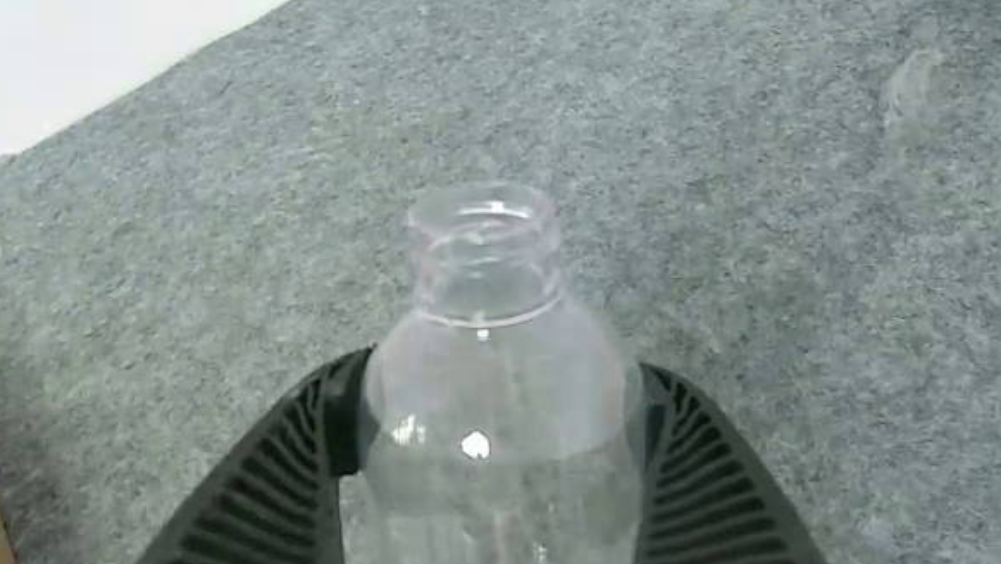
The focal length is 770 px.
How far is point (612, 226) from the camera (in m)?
0.289
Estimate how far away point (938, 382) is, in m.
0.230
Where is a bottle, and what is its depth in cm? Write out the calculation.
Pixel: (502, 401)
Edges: (360, 420), (641, 420)
Span in pixels = 641 - 360 = 281 px
Real span ≈ 4.3 cm
Depth = focal length * real span / span in pixels = 770 * 4.3 / 281 = 11.8 cm
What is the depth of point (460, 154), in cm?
32.8
